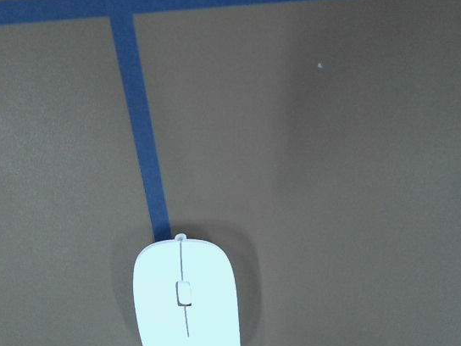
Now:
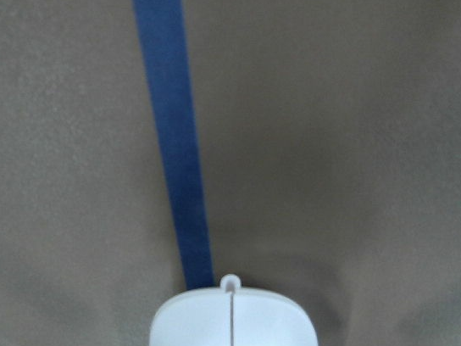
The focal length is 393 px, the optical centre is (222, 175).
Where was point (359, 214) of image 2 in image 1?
[246, 191]
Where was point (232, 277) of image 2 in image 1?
[181, 234]
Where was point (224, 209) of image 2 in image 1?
[174, 191]
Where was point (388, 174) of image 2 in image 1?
[255, 166]
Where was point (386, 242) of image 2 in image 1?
[266, 209]
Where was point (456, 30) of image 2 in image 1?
[267, 94]
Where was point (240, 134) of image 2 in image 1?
[178, 147]
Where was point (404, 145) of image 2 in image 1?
[259, 149]
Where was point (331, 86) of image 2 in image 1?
[218, 121]
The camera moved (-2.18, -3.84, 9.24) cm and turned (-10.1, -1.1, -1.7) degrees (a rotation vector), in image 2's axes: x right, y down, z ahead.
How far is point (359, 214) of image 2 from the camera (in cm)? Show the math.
In image 1: (246, 191)
Lens distortion: small
Corrected for the turn = (246, 191) rotated by (10.1, 1.1, 1.7) degrees = (254, 122)
Shift in x = 254 - 359 = -105 px
Pixels from centre = 254 - 222 = 32 px
Depth = (focal length · move right - pixels from centre · move ahead) / shift = (393 · (-2.18) - 32 · 9.24) / (-105) = (-856.74 - 295.68) / (-105) = -1152.42 / (-105) = 11.0 cm
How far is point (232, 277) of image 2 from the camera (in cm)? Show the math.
In image 1: (181, 234)
Lens distortion: small
Corrected for the turn = (181, 234) rotated by (10.1, 1.1, 1.7) degrees = (188, 163)
Shift in y = 163 - 277 = -114 px
Pixels from centre = 163 - 175 = -12 px
Depth = (focal length · move down - pixels from centre · move ahead) / shift = (393 · (-3.84) - (-12) · 9.24) / (-114) = (-1509.12 - (-110.88)) / (-114) = -1398.24 / (-114) = 12.3 cm
